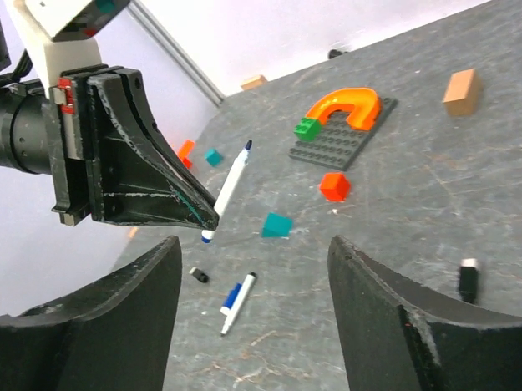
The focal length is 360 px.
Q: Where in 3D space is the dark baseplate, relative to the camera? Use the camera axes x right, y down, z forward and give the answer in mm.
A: 116, -84, 509
